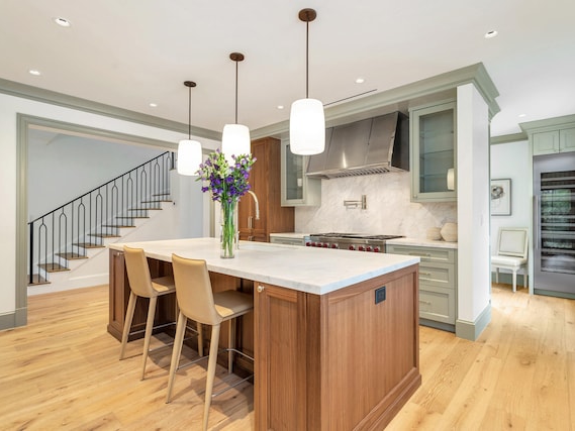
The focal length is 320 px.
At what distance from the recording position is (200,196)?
6837mm

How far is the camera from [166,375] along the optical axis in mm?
2324

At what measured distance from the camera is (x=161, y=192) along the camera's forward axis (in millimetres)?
7742

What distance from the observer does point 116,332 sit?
9.93 ft

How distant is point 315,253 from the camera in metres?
2.36

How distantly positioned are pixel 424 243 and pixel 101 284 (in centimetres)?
522

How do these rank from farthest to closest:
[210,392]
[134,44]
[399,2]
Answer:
[134,44] → [399,2] → [210,392]

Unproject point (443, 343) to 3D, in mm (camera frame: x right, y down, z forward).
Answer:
(1427, 1178, 2887)

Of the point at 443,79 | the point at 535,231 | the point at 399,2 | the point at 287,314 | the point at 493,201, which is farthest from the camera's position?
the point at 493,201

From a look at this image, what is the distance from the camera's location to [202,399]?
6.67ft

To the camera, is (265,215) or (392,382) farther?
(265,215)

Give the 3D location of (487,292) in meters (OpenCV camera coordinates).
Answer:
(2.21, 0.85, 3.48)

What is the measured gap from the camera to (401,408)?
192 cm

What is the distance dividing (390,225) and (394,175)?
671 mm

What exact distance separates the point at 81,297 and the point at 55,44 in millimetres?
3444

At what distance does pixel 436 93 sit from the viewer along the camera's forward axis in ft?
10.5

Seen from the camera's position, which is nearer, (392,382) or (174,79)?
(392,382)

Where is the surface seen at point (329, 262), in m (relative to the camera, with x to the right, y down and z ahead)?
(0.26, 0.29, 1.90)

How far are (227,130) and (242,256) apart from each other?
1.05m

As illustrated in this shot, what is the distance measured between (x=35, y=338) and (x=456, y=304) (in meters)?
4.07

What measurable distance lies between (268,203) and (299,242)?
32.3 inches

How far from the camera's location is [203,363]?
8.20 ft

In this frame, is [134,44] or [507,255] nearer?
[134,44]
